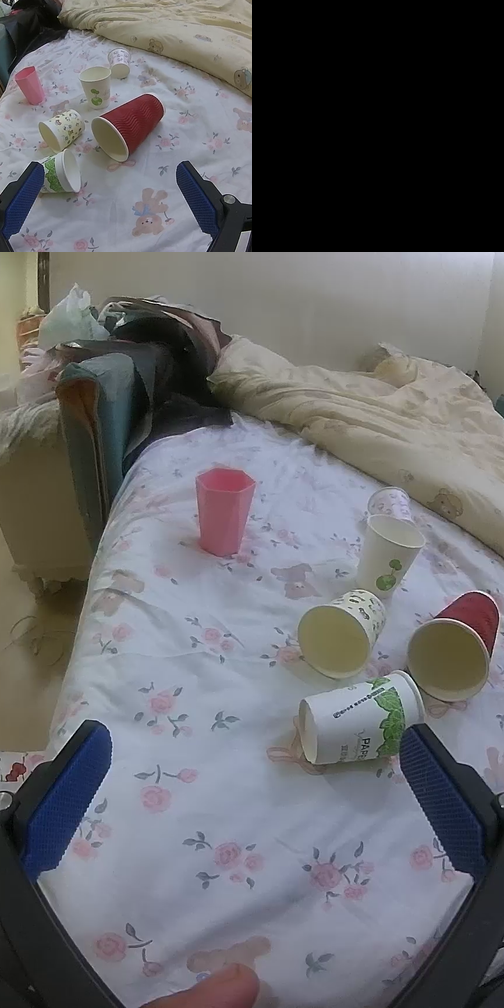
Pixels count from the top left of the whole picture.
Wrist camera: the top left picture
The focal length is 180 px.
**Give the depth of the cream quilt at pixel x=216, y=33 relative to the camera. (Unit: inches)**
17.7

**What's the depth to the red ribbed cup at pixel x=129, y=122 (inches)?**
10.6

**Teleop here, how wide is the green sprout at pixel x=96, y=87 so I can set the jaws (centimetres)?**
6.0

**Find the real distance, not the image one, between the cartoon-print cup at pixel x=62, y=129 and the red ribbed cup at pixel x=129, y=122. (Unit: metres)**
0.118

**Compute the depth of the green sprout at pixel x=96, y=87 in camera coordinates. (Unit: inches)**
14.0

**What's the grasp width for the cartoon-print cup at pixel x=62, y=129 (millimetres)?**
58

